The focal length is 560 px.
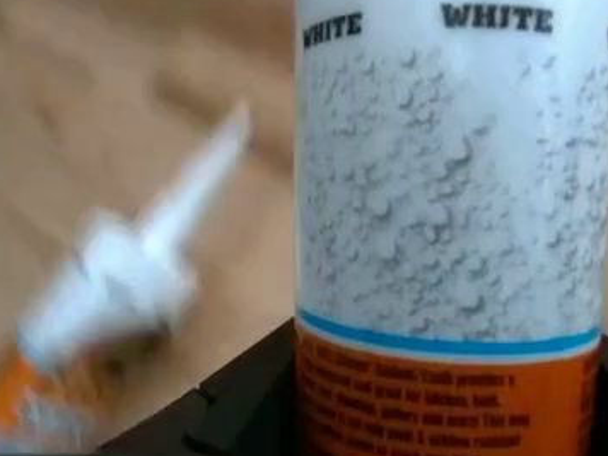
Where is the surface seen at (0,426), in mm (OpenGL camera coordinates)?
(-117, -78, -232)

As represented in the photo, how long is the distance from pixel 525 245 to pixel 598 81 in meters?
0.023

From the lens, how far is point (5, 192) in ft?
1.181

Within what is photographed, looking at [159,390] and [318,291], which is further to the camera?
[159,390]

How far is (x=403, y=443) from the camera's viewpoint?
67 mm

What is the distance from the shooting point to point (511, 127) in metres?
0.063

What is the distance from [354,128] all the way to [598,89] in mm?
31

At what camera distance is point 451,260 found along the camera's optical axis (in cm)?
6.5

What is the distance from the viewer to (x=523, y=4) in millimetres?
62

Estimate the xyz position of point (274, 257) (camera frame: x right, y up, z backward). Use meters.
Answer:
(-0.013, -0.013, -0.259)

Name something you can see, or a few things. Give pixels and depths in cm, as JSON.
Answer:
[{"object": "table", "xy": [219, 275], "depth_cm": 26.9}]

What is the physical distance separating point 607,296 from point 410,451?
0.165 metres

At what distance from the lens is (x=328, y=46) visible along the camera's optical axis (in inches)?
2.83

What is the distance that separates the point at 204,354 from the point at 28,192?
0.170 meters

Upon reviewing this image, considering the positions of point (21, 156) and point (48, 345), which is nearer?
point (48, 345)

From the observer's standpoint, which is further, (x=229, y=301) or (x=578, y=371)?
(x=229, y=301)

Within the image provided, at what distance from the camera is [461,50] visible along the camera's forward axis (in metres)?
0.063

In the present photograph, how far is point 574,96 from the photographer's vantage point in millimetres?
64
